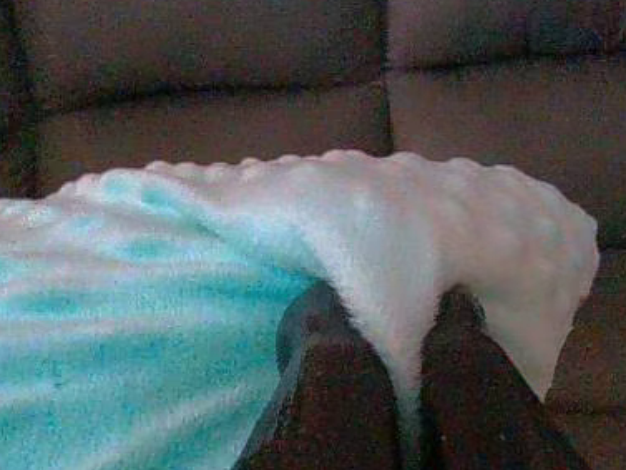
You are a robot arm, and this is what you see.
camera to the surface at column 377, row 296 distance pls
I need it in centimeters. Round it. Approx. 9 centimeters.
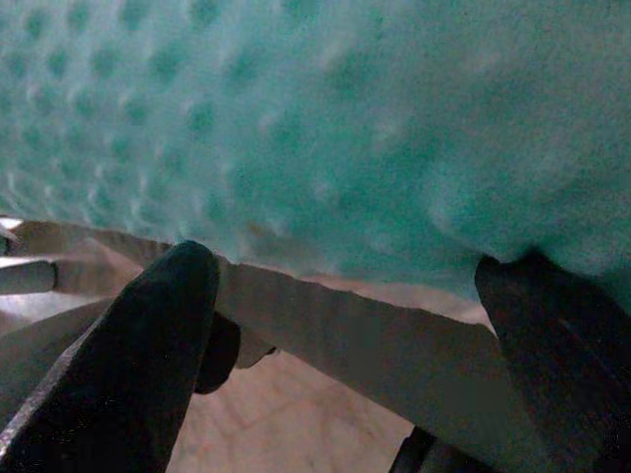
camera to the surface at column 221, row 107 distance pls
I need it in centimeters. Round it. Approx. 9 centimeters.
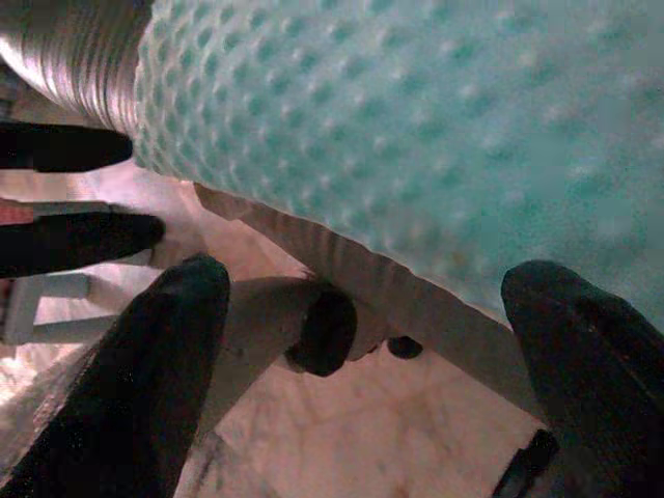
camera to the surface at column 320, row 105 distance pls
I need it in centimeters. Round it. Approx. 15 centimeters.
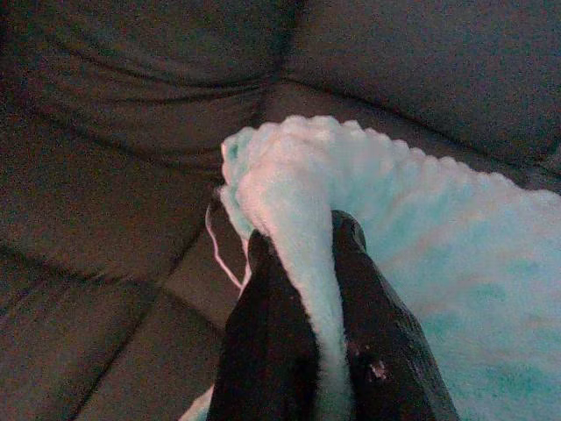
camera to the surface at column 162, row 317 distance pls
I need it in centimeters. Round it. Approx. 45 centimeters.
